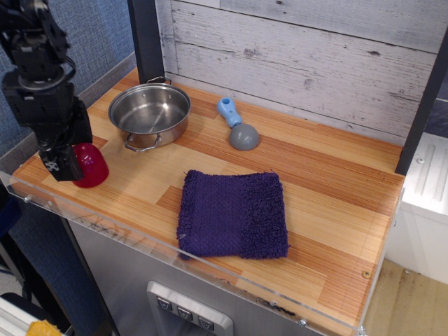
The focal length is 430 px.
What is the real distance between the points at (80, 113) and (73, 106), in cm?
1.0
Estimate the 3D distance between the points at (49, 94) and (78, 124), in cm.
8.4
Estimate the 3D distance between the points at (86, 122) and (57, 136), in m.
0.073
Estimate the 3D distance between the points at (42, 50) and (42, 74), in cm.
2.5
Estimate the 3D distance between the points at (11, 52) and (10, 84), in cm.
3.5
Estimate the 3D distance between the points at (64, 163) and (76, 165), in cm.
1.7
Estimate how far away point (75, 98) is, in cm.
45.7
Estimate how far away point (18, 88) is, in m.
0.379
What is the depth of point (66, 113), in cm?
41.3
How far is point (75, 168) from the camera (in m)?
0.427
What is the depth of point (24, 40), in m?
0.362
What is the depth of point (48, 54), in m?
0.365
